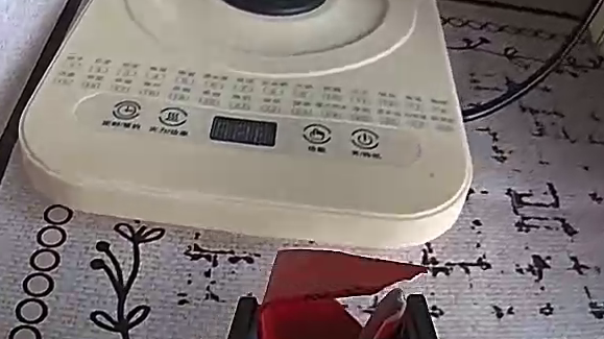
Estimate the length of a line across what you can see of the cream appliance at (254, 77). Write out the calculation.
True size ≈ 16.9 cm
Endpoints: (56, 53), (457, 102)
Size in pixels = √((457 − 56)² + (102 − 53)²) = 404 px
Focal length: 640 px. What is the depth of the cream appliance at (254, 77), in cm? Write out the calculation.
Distance from the camera = focal length × true size / size in pixels = 640 × 16.9 / 404 = 26.8 cm
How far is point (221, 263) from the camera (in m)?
0.22
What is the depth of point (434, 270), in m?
0.23
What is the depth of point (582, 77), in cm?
35.0
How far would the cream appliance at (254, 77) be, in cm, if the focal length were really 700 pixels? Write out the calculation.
Distance from the camera = focal length × true size / size in pixels = 700 × 16.9 / 404 = 29.3 cm
